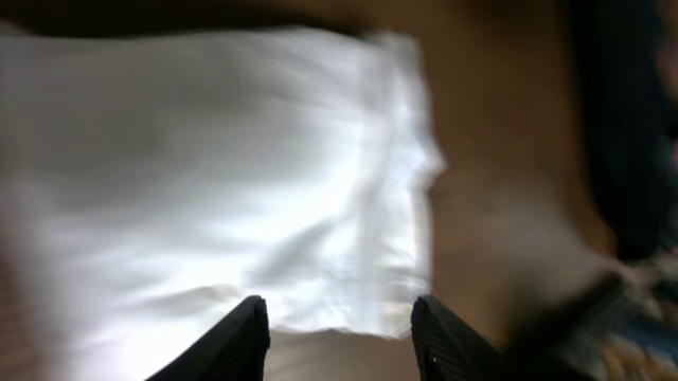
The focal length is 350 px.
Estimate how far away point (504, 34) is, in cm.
31.4
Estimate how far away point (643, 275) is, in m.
0.507
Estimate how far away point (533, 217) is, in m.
0.363
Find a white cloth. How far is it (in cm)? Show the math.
Position in the image: (203, 195)
Edge pixels: (13, 210), (424, 198)
Apparent span = √((424 - 13)² + (210 - 198)²) = 411 px
Physical span ≈ 25.8 cm
Depth = focal length × physical span / apparent span = 350 × 25.8 / 411 = 22.0 cm
